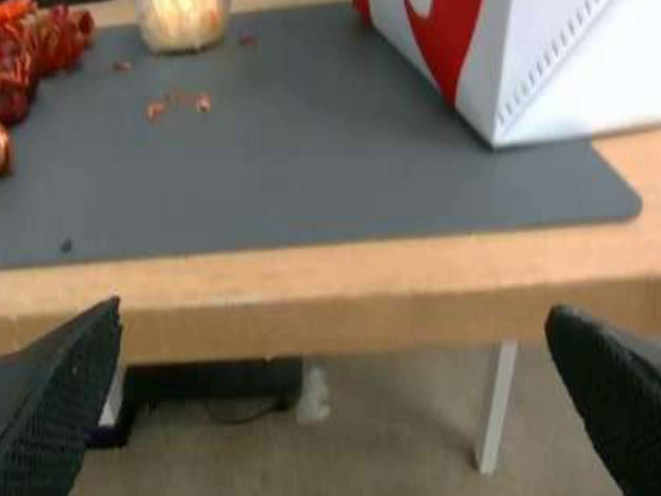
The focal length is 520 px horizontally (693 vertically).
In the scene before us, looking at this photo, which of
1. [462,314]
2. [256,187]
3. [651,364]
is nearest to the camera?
[651,364]

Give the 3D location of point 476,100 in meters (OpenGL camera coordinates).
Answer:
(0.077, 0.058, -0.283)

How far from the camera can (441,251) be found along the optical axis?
0.21m

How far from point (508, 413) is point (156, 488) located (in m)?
0.84

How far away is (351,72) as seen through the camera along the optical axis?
38.6 centimetres

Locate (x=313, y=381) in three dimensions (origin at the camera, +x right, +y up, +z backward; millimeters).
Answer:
(-44, -263, -1327)

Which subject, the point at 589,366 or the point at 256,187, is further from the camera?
the point at 256,187

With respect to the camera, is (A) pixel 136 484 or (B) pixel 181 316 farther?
(A) pixel 136 484

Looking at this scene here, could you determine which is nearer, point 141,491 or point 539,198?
point 539,198

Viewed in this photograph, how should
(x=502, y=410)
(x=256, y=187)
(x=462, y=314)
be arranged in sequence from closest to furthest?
1. (x=462, y=314)
2. (x=256, y=187)
3. (x=502, y=410)

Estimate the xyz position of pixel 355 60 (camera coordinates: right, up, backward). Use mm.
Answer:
(19, 106, -403)

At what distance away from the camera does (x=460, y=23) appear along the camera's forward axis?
290 millimetres

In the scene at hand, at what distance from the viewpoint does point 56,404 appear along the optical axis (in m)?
0.09

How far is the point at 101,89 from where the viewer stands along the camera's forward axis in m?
0.40

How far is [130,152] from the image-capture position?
0.31 meters

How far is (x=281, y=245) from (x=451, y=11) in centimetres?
15.1

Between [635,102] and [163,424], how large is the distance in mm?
1179

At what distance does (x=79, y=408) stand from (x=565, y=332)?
0.345 ft

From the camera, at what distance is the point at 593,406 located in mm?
109

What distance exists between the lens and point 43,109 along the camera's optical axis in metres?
0.38

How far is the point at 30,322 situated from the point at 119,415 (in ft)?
3.53

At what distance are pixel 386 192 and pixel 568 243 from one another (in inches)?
3.12

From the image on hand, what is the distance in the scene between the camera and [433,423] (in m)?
1.23
